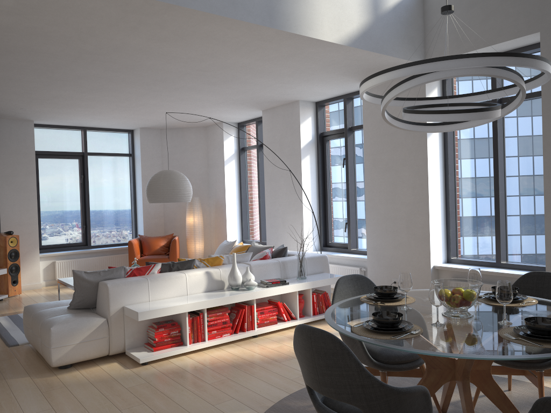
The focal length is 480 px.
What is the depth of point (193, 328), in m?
4.738
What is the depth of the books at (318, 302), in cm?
573.4
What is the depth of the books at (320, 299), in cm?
580.7
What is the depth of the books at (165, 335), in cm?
464.2
